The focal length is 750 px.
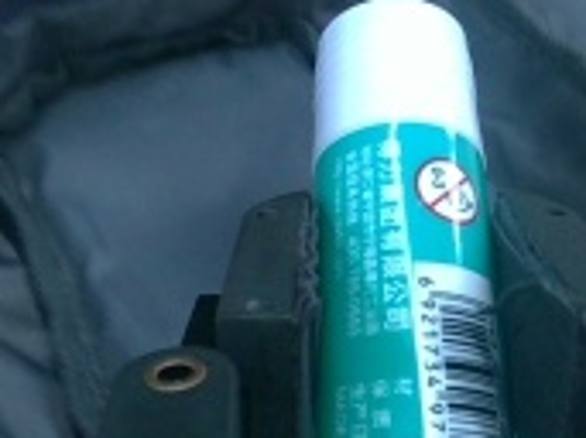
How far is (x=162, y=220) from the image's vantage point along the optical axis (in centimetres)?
17.4

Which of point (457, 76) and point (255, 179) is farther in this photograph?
point (255, 179)

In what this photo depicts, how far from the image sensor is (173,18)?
0.20 m

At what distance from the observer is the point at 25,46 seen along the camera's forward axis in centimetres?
18.0

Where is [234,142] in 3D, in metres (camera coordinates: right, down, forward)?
(-0.014, -0.020, 0.190)

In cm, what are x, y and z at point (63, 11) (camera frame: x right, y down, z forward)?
(-5.4, -4.9, 18.0)

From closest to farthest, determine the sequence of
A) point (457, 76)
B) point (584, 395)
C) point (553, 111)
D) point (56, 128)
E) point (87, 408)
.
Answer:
point (584, 395), point (457, 76), point (87, 408), point (553, 111), point (56, 128)

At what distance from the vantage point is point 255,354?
2.92 inches

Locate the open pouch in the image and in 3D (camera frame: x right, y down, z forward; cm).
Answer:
(114, 176), at (-4.2, -1.0, 18.1)

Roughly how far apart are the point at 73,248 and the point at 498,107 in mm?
105

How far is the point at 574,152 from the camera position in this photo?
0.536ft

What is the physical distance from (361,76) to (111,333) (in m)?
0.08

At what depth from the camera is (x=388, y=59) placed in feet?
0.38

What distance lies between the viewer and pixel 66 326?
0.506 feet

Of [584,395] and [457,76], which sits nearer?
[584,395]

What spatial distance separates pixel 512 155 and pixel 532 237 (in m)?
0.09

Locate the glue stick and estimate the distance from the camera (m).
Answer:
[406,299], 0.087 m

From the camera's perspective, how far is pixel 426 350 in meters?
0.08

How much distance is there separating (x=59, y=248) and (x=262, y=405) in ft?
0.34
